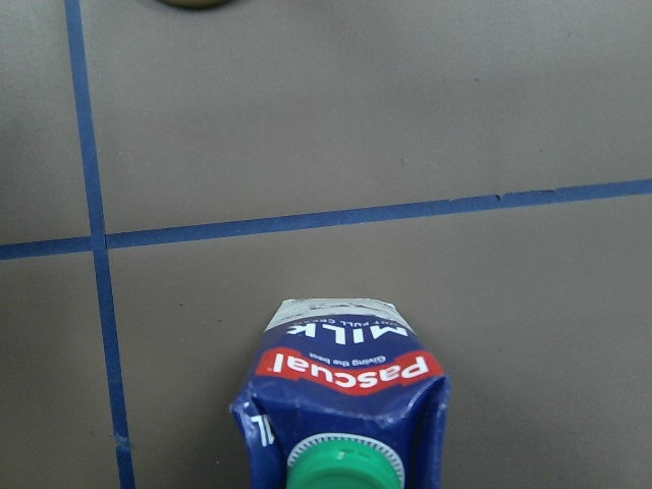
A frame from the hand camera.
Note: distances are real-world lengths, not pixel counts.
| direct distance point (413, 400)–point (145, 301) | 23.2 cm |
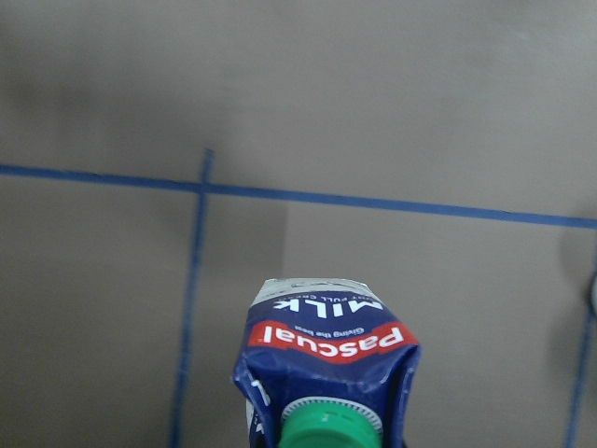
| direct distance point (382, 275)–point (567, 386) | 22.5 cm |
